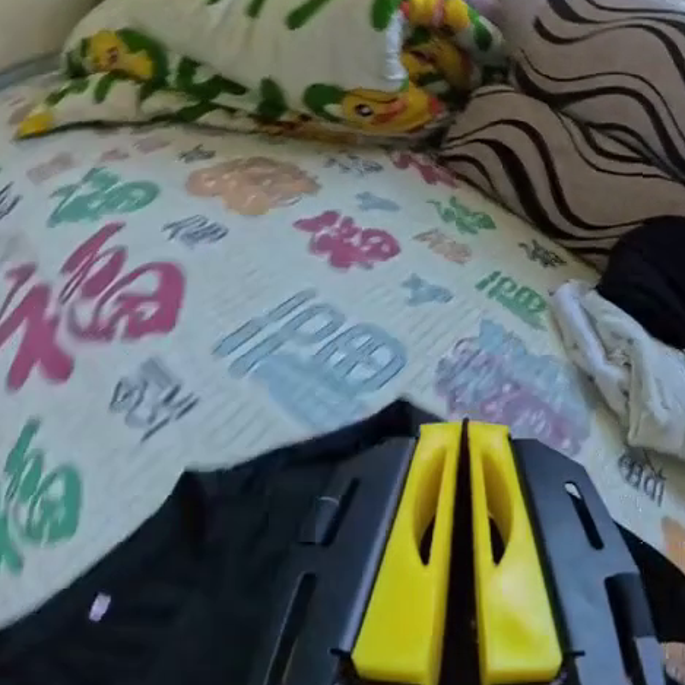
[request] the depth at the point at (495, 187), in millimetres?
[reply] The camera is separated from the point at (495, 187) by 832 mm.
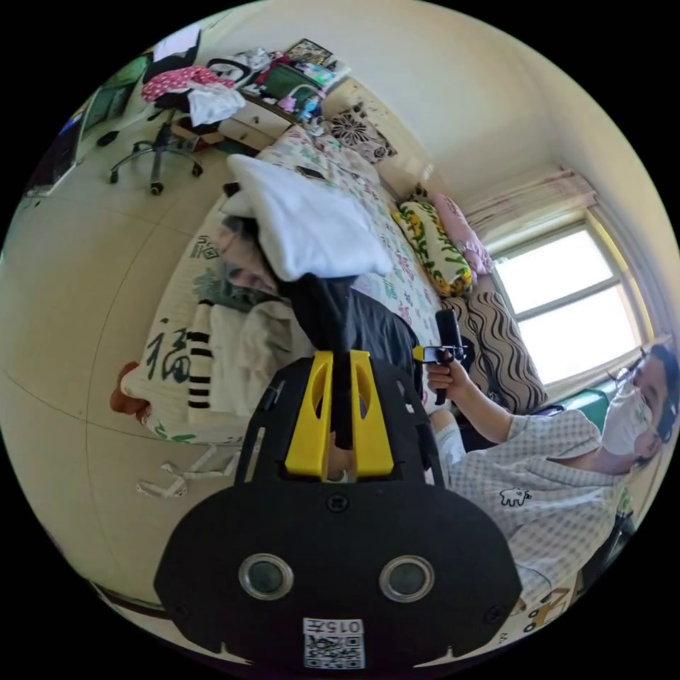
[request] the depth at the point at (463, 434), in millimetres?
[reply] The camera is separated from the point at (463, 434) by 1181 mm.
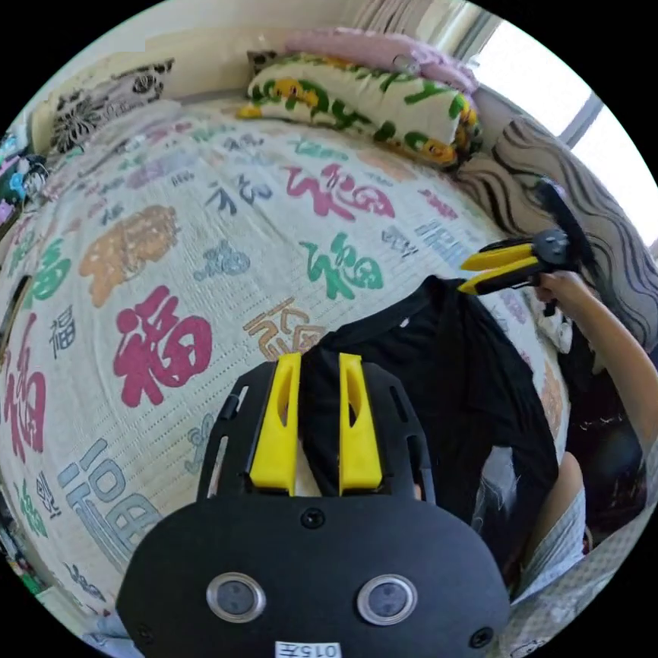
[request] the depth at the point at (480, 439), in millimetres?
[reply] The camera is separated from the point at (480, 439) by 267 mm.
